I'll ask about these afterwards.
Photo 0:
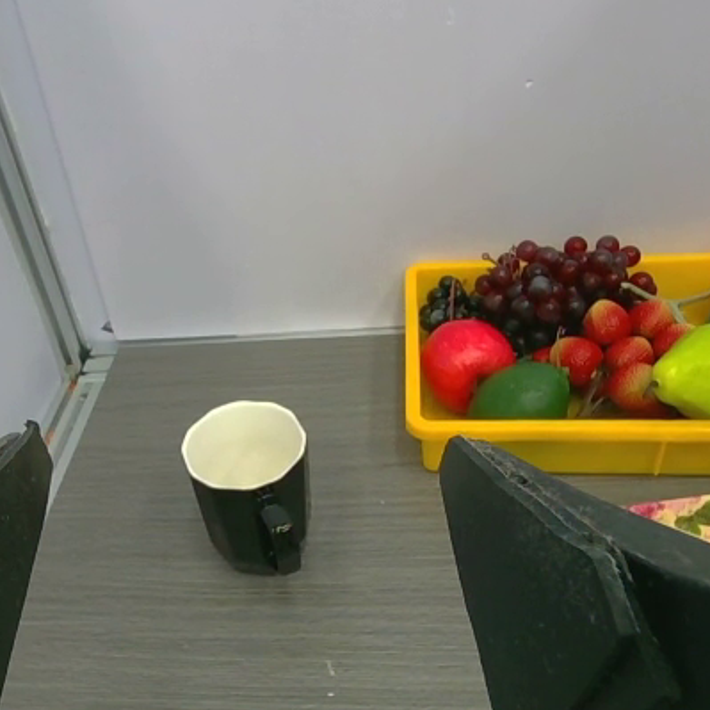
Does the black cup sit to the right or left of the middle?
left
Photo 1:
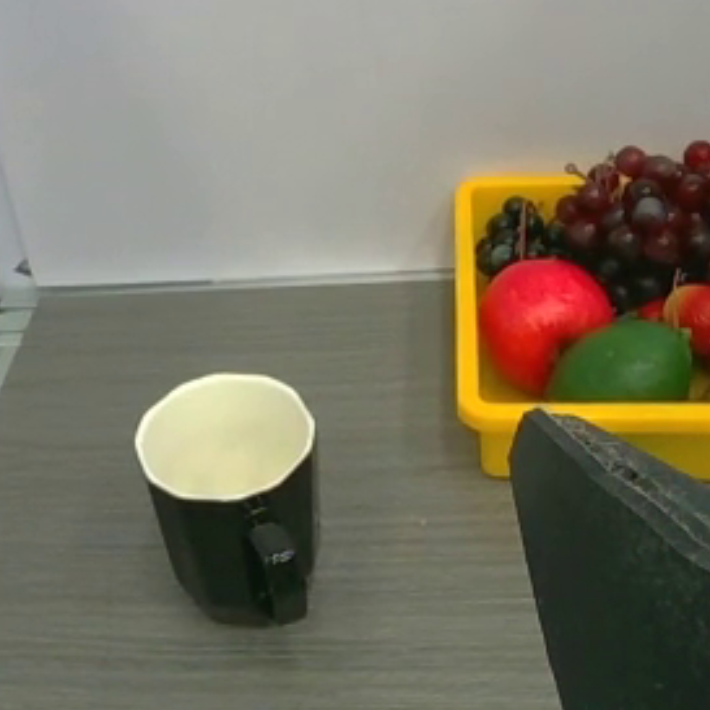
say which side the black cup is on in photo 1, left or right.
left
